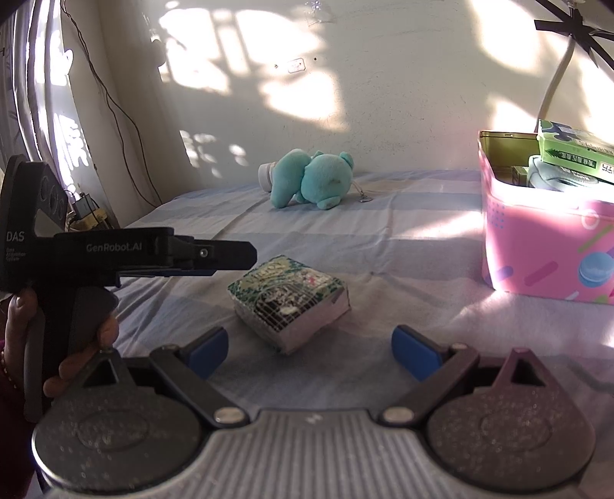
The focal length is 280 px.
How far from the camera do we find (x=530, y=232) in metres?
0.132

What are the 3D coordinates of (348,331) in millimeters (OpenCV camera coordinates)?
(21, 42, 175)

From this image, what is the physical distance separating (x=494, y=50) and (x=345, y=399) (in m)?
0.493

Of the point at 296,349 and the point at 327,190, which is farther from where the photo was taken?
the point at 327,190

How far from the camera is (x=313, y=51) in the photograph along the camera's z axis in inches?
15.58

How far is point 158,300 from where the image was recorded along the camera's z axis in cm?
26.2

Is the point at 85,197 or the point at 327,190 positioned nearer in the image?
the point at 327,190

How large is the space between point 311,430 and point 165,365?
5.5cm

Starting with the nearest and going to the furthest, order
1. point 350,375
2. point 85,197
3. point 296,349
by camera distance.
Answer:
point 350,375, point 296,349, point 85,197

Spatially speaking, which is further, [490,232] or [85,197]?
[85,197]

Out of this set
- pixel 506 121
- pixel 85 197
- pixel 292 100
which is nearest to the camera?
pixel 506 121

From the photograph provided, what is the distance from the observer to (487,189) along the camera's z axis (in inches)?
6.58

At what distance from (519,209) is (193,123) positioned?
674 mm

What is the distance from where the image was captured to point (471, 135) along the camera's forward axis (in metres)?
0.379

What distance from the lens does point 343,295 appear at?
177 mm

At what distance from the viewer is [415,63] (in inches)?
13.68

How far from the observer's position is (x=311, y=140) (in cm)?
50.5

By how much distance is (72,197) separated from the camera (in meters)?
0.765

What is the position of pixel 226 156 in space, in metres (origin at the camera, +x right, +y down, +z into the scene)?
(-0.199, -0.245, 0.603)

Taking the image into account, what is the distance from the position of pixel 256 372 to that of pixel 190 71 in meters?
0.649

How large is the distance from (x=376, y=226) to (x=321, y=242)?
0.059 meters

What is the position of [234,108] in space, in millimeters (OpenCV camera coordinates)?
(-167, -326, 522)

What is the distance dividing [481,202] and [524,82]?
0.247m
